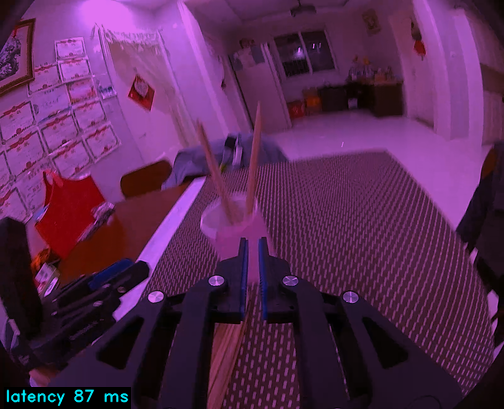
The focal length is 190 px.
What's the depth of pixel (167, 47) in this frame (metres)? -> 1.64 m
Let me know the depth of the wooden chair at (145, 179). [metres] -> 0.91 m
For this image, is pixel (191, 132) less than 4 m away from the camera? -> yes
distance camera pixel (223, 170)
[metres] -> 0.71 m
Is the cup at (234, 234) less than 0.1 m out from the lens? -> no
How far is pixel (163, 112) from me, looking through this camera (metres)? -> 1.80 m
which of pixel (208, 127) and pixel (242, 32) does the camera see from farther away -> pixel (242, 32)
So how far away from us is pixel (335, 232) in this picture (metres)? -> 0.30 m
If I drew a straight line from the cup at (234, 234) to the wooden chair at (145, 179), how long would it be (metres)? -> 0.89 m
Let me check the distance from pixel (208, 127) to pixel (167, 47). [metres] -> 1.17 m
